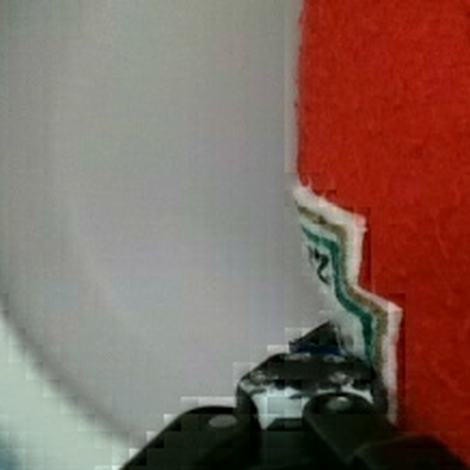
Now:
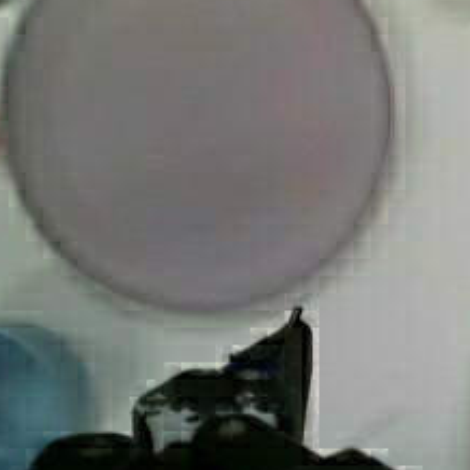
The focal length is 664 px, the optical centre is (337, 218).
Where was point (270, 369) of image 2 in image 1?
on the gripper
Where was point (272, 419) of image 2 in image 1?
on the gripper
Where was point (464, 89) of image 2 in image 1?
out of view
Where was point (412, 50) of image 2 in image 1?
out of view
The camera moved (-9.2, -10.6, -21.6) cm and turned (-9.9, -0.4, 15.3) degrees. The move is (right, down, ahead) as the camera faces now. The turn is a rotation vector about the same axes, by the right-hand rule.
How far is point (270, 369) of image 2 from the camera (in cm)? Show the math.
Same point in image 1: it moves with the camera, so can't triangulate
Estimated depth ≈ 12.3 cm
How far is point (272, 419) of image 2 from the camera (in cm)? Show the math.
Same point in image 1: it moves with the camera, so can't triangulate
Estimated depth ≈ 10.8 cm
